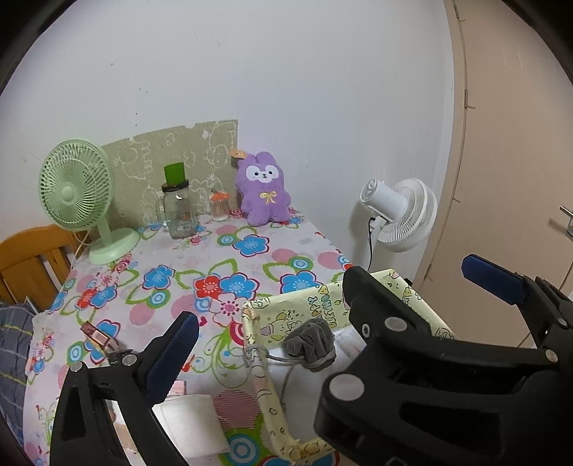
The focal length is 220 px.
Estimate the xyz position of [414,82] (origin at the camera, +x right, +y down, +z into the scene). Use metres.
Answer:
(0.545, -0.729, 0.626)

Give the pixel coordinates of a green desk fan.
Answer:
(77,190)

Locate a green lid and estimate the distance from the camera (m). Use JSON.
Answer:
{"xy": [175, 174], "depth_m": 0.449}

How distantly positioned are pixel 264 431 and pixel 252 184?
1.756ft

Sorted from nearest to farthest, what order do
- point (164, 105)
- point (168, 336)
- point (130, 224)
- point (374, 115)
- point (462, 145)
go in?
point (168, 336) < point (164, 105) < point (130, 224) < point (374, 115) < point (462, 145)

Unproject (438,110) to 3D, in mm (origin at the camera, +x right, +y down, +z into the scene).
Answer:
(734, -690, 732)

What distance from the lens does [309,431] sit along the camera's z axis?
6.93 inches

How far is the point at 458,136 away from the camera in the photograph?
754 mm

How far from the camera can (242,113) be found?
0.539 meters

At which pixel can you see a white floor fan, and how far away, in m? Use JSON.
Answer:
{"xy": [401, 215], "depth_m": 0.690}

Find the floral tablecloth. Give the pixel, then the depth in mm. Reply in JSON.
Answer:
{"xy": [233, 258], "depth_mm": 452}

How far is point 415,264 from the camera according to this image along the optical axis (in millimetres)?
1296

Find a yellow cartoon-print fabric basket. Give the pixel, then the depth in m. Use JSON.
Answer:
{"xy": [322, 305], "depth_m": 0.245}

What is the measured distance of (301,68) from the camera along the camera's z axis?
0.509 meters

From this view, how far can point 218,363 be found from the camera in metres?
0.252

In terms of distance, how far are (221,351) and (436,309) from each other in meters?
1.363

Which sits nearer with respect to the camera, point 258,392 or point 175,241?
point 258,392

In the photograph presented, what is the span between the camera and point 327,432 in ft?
0.136

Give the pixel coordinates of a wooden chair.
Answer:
[32, 258]

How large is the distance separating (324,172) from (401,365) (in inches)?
29.81

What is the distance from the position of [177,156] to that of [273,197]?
0.311 m

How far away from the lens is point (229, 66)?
444mm

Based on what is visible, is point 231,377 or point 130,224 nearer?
point 231,377
